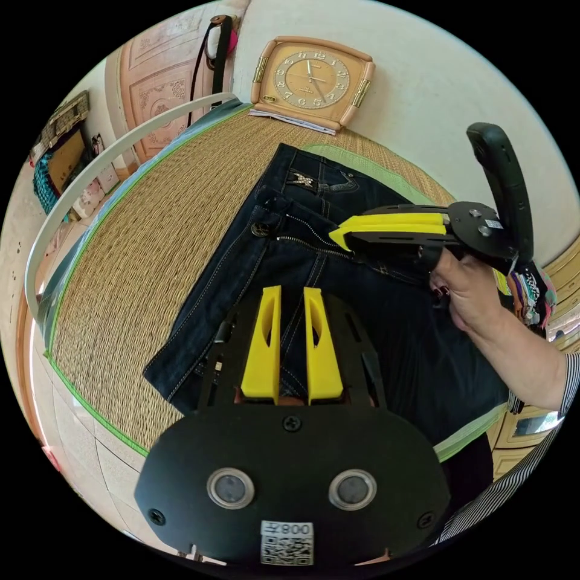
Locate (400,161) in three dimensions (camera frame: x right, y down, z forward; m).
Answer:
(0.564, -0.704, 0.609)

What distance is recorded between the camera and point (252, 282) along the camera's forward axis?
0.236 m

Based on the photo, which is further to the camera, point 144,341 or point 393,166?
point 393,166

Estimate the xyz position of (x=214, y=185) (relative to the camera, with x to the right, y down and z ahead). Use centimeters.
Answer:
(-17.7, -24.7, 31.1)

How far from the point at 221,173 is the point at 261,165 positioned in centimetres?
10.4

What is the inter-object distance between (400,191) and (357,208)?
0.336 meters

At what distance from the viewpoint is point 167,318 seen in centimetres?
21.0

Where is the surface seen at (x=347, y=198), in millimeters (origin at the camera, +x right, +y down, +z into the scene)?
(124, -221, 338)

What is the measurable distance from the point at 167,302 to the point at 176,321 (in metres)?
0.039

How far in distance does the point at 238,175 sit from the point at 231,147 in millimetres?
171

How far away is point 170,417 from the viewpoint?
0.161 meters

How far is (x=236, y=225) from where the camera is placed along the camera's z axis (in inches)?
10.66

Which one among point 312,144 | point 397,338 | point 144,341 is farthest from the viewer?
point 312,144

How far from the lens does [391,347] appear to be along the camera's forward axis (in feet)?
0.789

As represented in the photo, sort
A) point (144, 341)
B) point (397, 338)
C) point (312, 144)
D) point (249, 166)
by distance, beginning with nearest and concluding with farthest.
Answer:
1. point (144, 341)
2. point (397, 338)
3. point (249, 166)
4. point (312, 144)

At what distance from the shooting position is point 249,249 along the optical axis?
0.251 metres

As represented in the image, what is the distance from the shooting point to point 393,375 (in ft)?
0.746

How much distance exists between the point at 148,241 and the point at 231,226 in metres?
0.165

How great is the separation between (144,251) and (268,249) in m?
0.231

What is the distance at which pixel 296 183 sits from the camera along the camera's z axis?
314mm

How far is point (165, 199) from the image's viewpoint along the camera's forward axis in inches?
10.72

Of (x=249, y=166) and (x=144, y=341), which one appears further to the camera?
(x=249, y=166)
